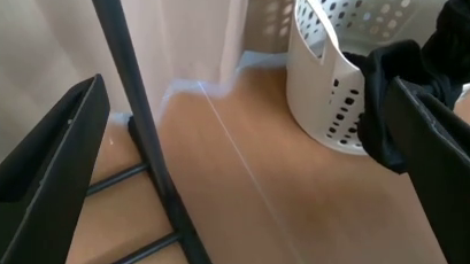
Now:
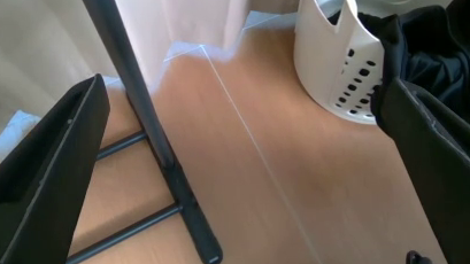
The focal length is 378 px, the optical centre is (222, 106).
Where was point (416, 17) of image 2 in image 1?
[393, 49]
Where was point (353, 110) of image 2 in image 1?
[343, 140]
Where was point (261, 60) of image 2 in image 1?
[255, 96]
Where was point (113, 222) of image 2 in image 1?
[113, 251]
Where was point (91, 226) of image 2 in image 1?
[92, 256]
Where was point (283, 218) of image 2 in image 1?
[279, 246]
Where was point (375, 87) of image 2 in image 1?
[360, 115]
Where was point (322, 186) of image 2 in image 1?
[316, 214]
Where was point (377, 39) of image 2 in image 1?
[357, 68]
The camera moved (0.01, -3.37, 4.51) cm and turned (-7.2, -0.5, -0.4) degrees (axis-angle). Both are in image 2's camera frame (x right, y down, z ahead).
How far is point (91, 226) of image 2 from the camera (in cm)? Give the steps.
Match in image 1: (92, 256)
Lens distortion: small
Corrected for the turn = (92, 256) rotated by (7.2, 0.5, 0.4) degrees = (100, 202)
Shift in y = 202 - 226 = -24 px
Pixels from centre = 202 - 106 = 96 px
Depth = (focal length * move down - pixels from centre * move ahead) / shift = (378 * (-3.37) - 96 * 4.51) / (-24) = (-1273.86 - 432.96) / (-24) = -1706.82 / (-24) = 71.1 cm
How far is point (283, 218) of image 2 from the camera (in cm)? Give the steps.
Match in image 1: (279, 246)
Lens distortion: small
Corrected for the turn = (279, 246) rotated by (7.2, 0.5, 0.4) degrees = (279, 195)
Shift in y = 195 - 218 = -23 px
Pixels from centre = 195 - 106 = 89 px
Depth = (focal length * move down - pixels from centre * move ahead) / shift = (378 * (-3.37) - 89 * 4.51) / (-23) = (-1273.86 - 401.39) / (-23) = -1675.25 / (-23) = 72.8 cm
